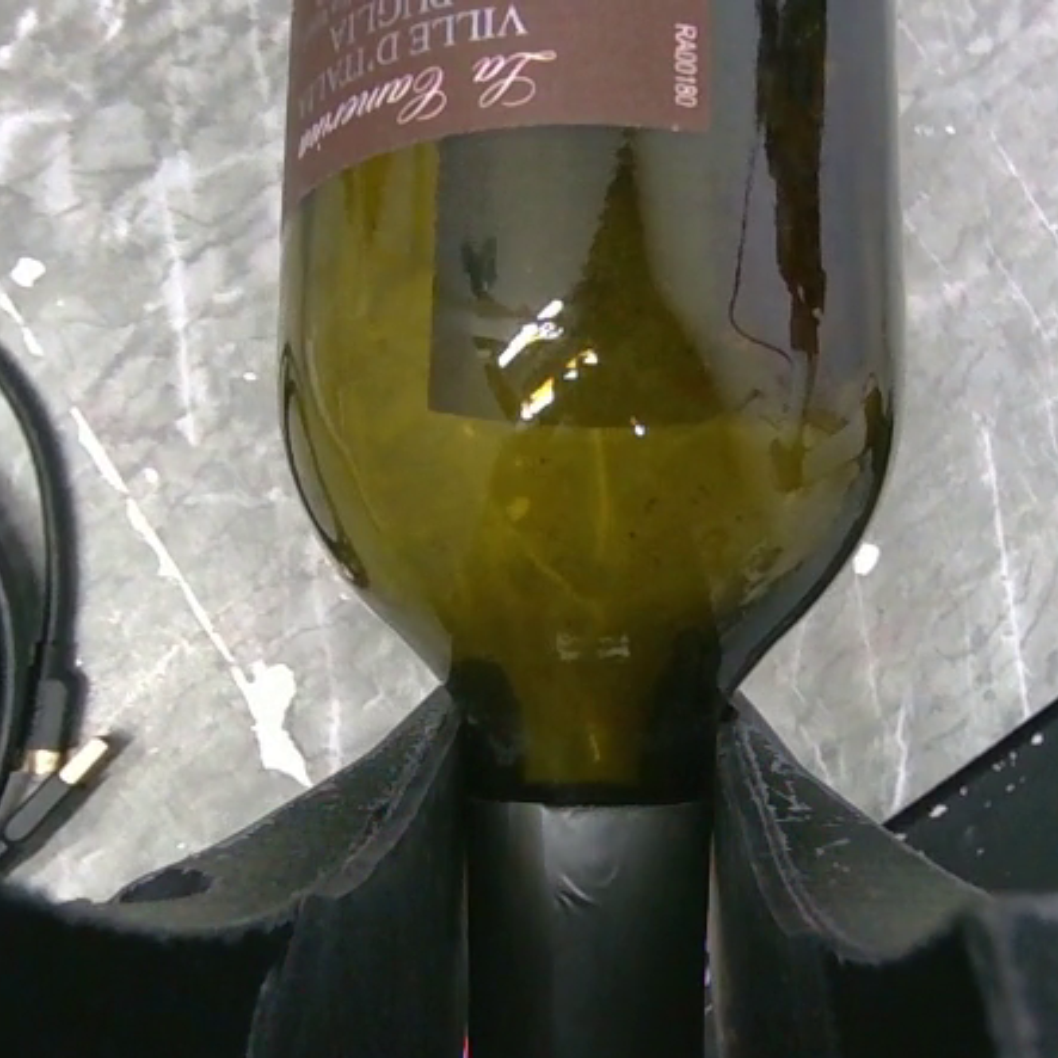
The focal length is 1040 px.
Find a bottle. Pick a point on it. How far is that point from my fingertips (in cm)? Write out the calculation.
Where the fingertips would meet: pixel (604, 701), depth ≈ 14.9 cm
Bottle: pixel (595, 299), depth ≈ 9.5 cm
Ahead = object depth - fingertip depth = 9.5 - 14.9 = -5.4 cm
Right of the fingertips ≈ 0.1 cm
Down from the fingertips ≈ -4.3 cm
Straight-line distance = √(ahead² + right² + down²) = √((-5.4)² + 0.1² + (-4.3)²) = 6.9 cm
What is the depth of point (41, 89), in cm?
26.8
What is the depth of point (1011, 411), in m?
0.330
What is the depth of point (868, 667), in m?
0.316
